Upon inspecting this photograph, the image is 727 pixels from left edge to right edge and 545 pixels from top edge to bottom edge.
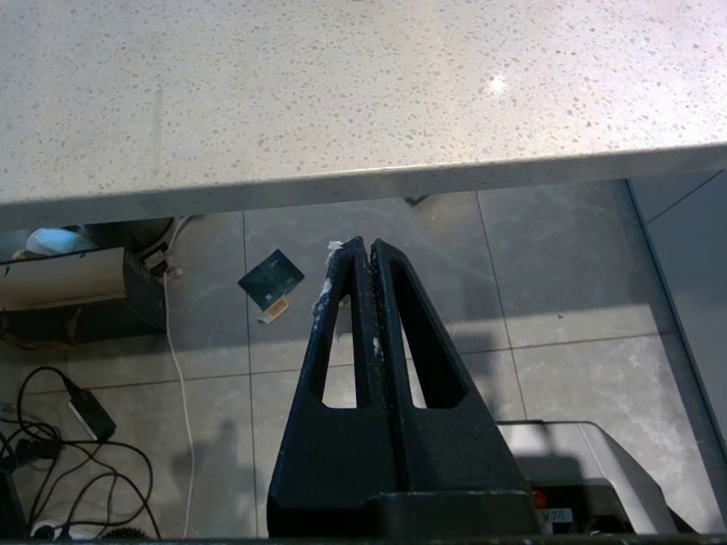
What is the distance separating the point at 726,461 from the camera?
106.2 centimetres

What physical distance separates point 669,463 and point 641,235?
52.8cm

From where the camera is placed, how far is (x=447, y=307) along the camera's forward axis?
3.795 ft

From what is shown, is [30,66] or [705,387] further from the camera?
[705,387]

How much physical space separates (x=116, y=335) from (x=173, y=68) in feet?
2.817

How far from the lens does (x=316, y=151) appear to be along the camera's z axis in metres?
0.324

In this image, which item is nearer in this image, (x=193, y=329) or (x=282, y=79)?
(x=282, y=79)

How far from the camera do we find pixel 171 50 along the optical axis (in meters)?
0.343

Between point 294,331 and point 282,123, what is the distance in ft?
2.694

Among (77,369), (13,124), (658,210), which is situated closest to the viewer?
(13,124)

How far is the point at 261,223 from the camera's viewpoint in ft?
3.947

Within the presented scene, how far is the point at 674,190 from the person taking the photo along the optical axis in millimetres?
1103

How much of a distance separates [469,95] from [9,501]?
110.0cm

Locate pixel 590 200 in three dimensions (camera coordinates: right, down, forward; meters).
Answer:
(0.566, -0.180, 1.288)

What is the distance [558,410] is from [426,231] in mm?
498

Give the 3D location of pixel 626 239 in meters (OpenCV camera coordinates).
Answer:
(0.639, -0.080, 1.255)

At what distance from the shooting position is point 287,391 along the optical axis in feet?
3.481

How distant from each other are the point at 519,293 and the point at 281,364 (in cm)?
57.7

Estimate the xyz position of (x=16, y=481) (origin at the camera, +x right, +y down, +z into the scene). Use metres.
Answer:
(-0.717, 0.433, 0.945)

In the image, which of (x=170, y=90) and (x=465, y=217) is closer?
(x=170, y=90)

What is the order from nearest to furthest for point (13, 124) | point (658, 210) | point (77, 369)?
point (13, 124) → point (77, 369) → point (658, 210)

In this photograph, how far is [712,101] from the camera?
0.366 m

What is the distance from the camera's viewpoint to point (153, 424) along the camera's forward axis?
1007 mm
